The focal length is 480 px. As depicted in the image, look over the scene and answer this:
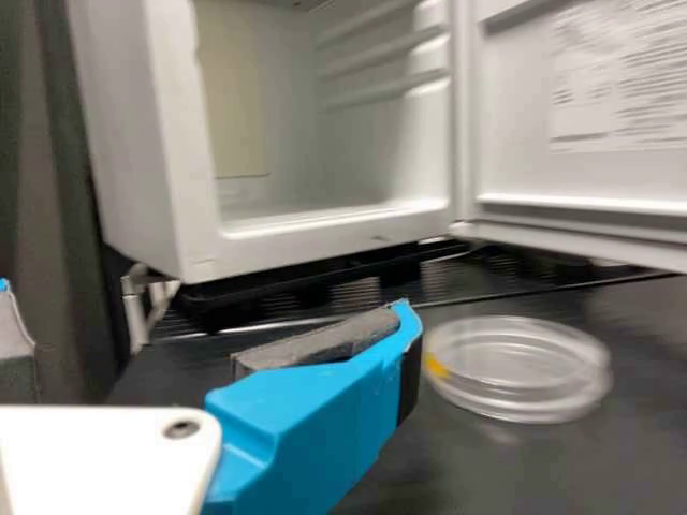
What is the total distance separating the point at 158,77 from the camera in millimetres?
350

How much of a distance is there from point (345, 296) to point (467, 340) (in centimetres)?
18.8

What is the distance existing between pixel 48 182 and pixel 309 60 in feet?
1.498

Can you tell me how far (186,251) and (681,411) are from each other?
1.097ft

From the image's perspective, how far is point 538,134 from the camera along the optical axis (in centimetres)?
45.0

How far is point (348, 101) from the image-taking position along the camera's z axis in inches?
27.68

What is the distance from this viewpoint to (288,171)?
0.764m

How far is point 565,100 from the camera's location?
16.41 inches

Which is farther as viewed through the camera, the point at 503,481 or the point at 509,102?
the point at 509,102

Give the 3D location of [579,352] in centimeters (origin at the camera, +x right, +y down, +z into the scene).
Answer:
(13.8, 5.7, 27.9)

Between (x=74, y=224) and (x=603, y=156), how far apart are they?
2.481 feet

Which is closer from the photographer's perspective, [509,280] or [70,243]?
[509,280]

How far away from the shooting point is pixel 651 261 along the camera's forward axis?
36.4 cm

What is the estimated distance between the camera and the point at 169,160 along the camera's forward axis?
36.4cm

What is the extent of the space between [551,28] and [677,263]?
22.3 centimetres

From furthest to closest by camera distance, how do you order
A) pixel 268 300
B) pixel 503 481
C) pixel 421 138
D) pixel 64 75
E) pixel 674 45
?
pixel 64 75, pixel 421 138, pixel 268 300, pixel 674 45, pixel 503 481

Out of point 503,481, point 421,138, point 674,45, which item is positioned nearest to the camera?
point 503,481

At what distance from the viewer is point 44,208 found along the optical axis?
0.778 metres

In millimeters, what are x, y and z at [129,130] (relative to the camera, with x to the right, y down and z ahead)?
(-191, -112, 441)

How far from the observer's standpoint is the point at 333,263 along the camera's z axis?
0.477 metres

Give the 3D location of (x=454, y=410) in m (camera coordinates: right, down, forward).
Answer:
(0.061, 0.083, 0.256)

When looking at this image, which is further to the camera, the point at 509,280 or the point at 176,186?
the point at 509,280

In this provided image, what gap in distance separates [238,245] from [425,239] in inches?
9.55
